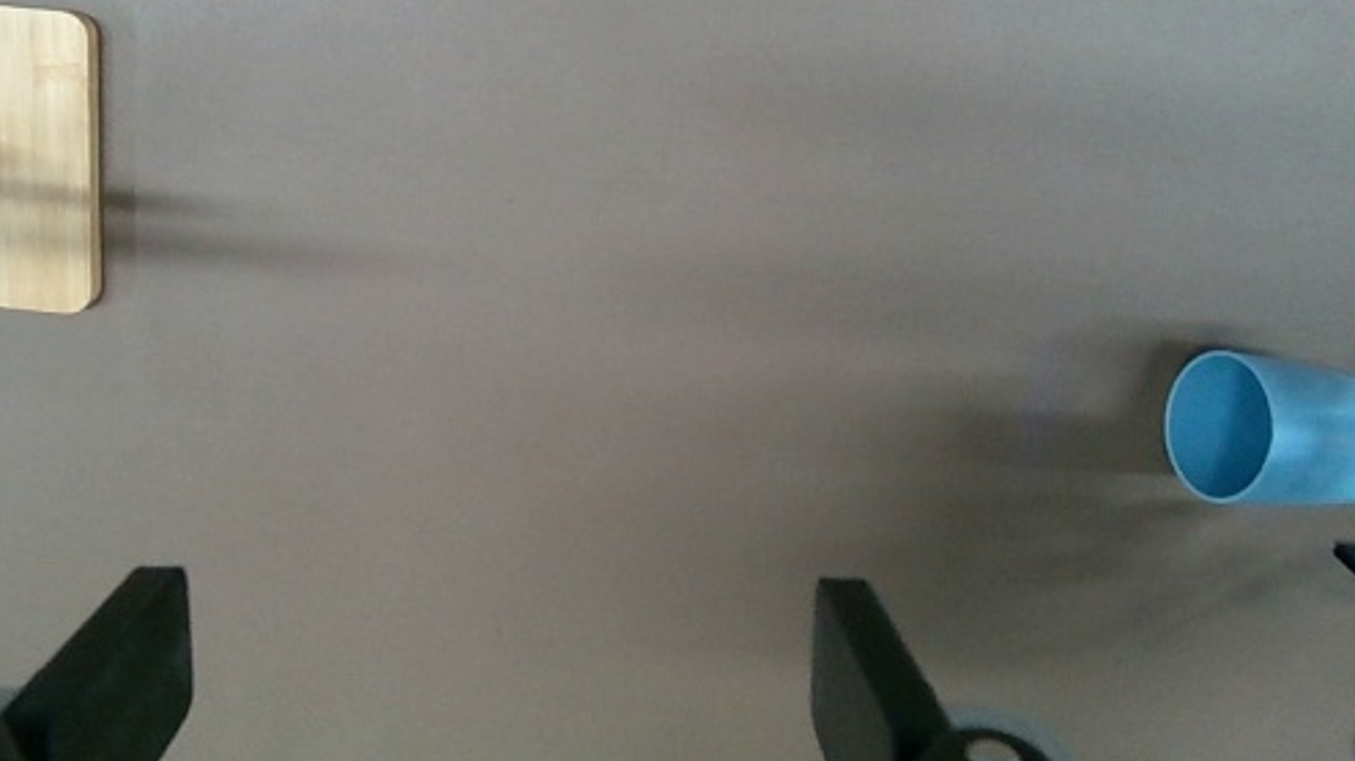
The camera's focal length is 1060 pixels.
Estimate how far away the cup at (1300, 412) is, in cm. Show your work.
Physical span ≈ 6.9 cm
Edges: (1300, 362), (1300, 502)
Span in pixels = 502 − 362 = 140 px
Distance from the camera = focal length × physical span ÷ span in pixels = 1060 × 6.9 ÷ 140 = 52.2 cm
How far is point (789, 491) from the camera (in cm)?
59.8
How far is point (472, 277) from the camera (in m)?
0.570
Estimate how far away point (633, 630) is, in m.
0.619
